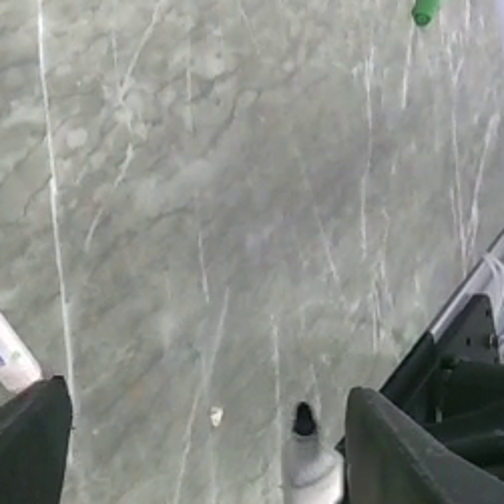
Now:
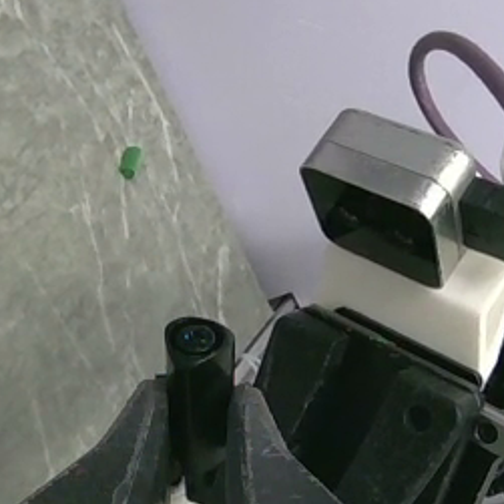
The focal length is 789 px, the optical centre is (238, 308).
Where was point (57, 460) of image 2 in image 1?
[287, 398]
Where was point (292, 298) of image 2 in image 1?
out of view
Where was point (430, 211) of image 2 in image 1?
out of view
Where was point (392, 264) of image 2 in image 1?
out of view
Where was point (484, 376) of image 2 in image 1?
out of view
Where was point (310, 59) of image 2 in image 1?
out of view
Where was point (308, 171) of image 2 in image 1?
moved
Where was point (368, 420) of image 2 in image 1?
moved
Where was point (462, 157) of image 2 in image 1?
moved
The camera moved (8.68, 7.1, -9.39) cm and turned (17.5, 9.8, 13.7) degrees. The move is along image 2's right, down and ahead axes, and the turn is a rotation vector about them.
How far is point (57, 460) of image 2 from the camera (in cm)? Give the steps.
Match in image 1: (287, 398)
Lens distortion: small
Without the rotation = (287, 398) rotated by (-17.5, -9.8, -13.7) degrees = (203, 659)
Parallax in y = 659 − 460 = 199 px
Pixels from centre = 659 − 308 = 351 px
Depth = (focal length × move down − pixels from centre × move ahead) / parallax = (789 × 7.1 − 351 × (-9.39)) / 199 = (5601.9 − (-3295.89)) / 199 = 8897.79 / 199 = 44.7 cm
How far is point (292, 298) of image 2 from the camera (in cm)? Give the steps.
Match in image 1: out of view, so can't triangulate
Depth by eye ≈ 83.5 cm
